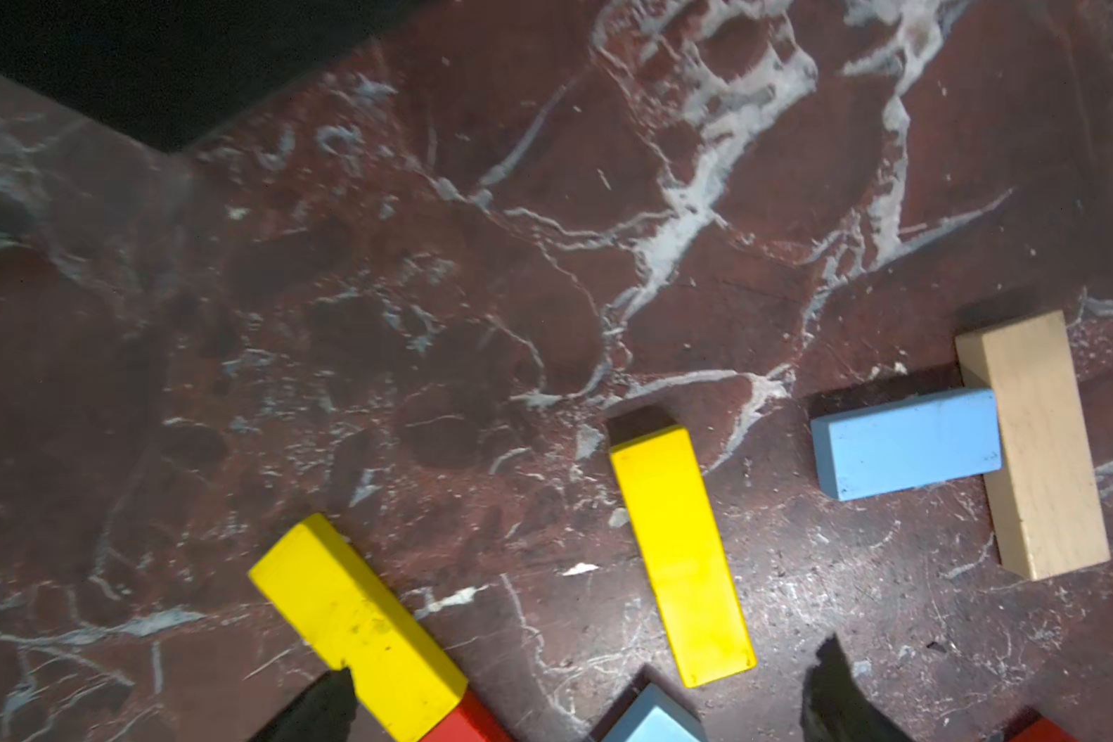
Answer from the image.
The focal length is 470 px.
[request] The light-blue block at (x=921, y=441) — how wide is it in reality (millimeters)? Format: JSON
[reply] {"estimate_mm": 30}
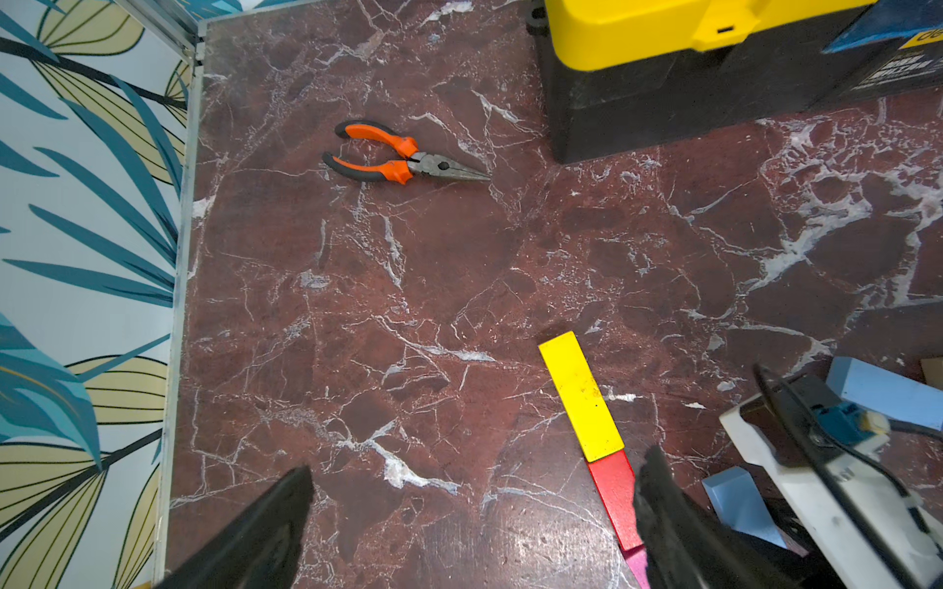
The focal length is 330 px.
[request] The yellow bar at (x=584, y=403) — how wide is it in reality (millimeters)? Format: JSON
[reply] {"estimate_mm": 30}
